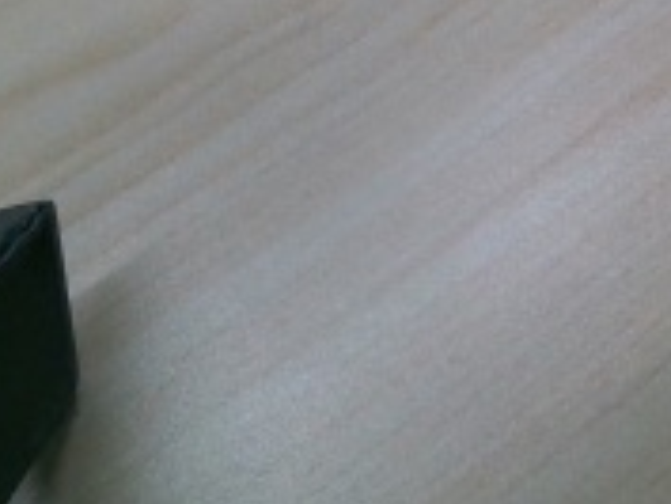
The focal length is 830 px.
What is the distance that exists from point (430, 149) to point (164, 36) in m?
0.04

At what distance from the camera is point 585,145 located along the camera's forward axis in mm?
112

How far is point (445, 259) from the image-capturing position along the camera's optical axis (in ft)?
0.35

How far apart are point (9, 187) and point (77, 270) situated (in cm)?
1.6

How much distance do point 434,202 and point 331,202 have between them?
0.54 inches

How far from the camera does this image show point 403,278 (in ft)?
0.35

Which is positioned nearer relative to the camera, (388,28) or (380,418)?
(380,418)

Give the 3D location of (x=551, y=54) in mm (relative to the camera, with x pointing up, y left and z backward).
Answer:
(29, -32, -117)

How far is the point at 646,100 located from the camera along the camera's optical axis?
11.4 centimetres

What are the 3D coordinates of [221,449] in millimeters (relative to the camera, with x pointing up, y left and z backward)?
(-23, 13, -100)

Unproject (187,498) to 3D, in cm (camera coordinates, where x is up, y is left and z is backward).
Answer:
(-2.8, 1.7, -9.8)

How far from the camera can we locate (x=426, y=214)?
0.11m

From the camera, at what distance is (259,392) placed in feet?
0.34

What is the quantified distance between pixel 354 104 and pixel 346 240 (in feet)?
0.07

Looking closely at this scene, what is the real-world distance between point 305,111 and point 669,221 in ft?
0.17

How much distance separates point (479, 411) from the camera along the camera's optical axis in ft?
0.33

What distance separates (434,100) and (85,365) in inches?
2.28

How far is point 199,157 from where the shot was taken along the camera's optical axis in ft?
0.38

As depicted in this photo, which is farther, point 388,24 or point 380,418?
point 388,24

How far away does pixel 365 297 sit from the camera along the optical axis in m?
0.11
